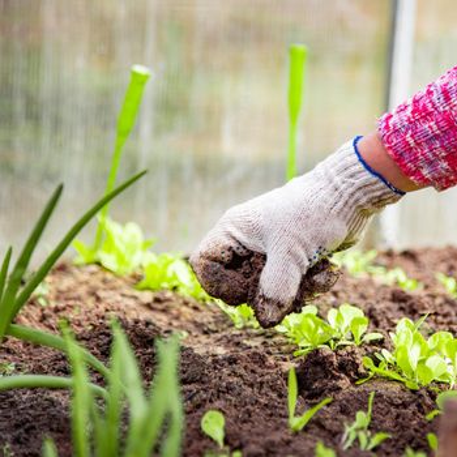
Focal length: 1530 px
Question: If you measured the clump of soil at [246, 282] with a tape, what would you get along its longest side? Tell me briefly.
Answer: It measures roughly 0.11 meters.

Question: For the white knit glove at [293, 230], is its width over 0.14 meters?
Answer: No.

Question: Report the depth value at the clump of soil at [246, 282]. Tell me briefly.
Answer: Roughly 1.28 meters.

Question: Estimate the distance between the camera and the white knit glove at [293, 230]. Tell me briefly.
Answer: Roughly 1.26 meters from the viewpoint.

Question: distance from camera to the green plastic stake at [123, 135]? Tell me briefly.
Answer: Estimated at 1.55 meters.

